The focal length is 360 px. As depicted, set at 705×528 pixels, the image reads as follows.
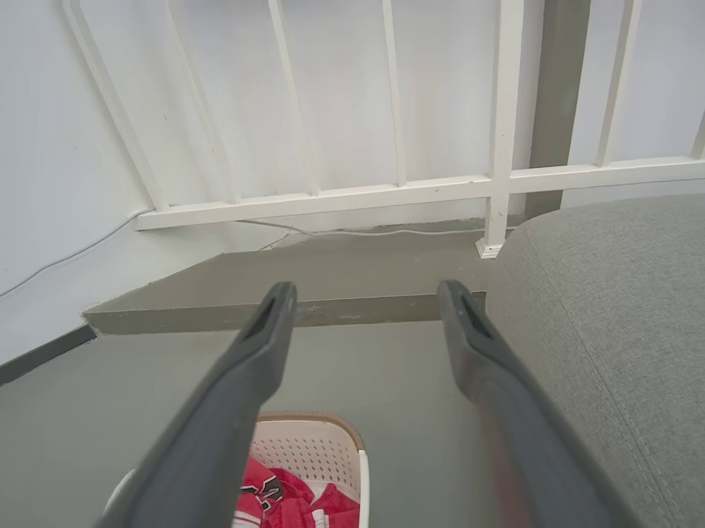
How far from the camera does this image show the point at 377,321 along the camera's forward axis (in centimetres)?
79.2

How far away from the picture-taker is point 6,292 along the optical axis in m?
0.773

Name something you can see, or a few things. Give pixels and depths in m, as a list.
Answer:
- basket (306, 439): 0.486 m

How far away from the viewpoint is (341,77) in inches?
35.09

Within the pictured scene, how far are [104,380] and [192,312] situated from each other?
22.8 centimetres

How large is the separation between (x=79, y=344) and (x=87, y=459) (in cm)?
38.4

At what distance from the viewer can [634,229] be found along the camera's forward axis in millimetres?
356

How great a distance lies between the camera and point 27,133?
702 mm

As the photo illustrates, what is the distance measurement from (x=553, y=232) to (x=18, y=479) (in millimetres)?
934

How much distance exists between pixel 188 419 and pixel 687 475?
0.851ft

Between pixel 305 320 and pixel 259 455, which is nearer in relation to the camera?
pixel 259 455

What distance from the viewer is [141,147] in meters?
0.794

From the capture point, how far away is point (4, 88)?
659 millimetres

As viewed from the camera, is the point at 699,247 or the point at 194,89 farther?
the point at 194,89

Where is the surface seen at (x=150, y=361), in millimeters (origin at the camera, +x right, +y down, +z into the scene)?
(-457, 221, 811)

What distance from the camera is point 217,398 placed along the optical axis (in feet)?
0.233

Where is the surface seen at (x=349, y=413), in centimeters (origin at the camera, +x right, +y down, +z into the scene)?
(-0.3, 25.7, 61.8)

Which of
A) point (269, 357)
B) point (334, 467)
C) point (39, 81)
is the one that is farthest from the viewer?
point (39, 81)
